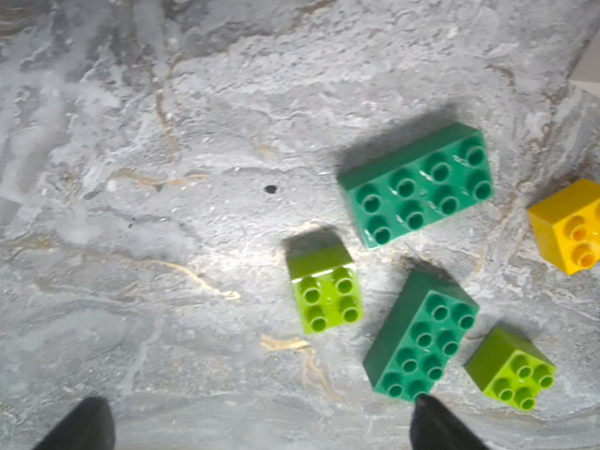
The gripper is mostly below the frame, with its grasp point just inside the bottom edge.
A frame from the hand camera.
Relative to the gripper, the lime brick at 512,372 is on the right.
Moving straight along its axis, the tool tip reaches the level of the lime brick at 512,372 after 8.9 cm.
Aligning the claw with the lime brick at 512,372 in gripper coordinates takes 13.5 cm to the right and 8.5 cm down.
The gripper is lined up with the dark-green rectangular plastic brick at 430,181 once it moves 7.2 cm to the right and 2.0 cm up.
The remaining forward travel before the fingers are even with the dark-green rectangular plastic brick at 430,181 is 9.2 cm.
